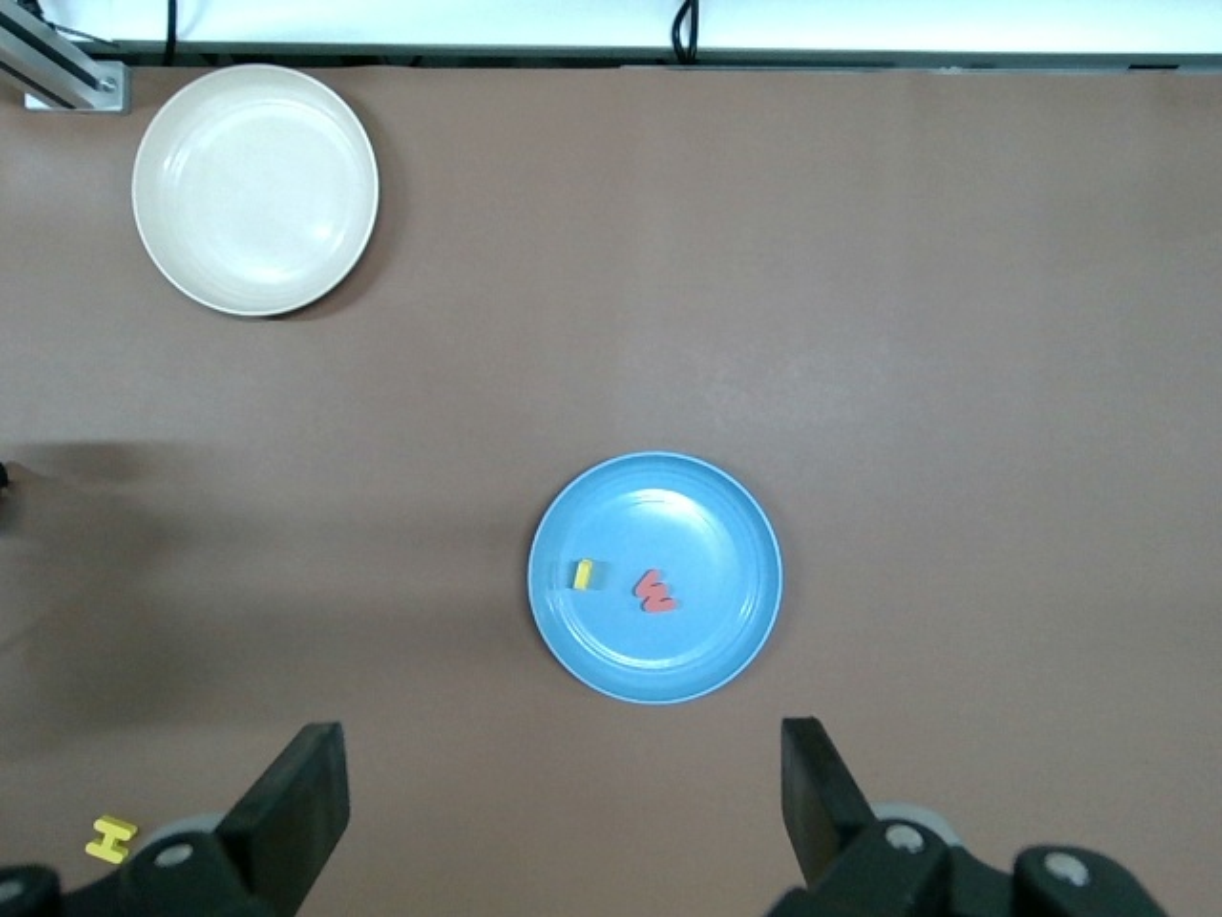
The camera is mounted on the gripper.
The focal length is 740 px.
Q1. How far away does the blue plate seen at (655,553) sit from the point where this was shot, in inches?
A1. 23.3 inches

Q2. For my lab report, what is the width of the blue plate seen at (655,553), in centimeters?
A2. 19.8 centimeters

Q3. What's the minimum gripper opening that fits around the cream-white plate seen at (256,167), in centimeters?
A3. 19.8 centimeters

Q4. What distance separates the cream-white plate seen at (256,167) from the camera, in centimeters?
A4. 60.0 centimeters

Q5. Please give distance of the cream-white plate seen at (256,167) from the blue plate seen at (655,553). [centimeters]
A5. 45.3 centimeters

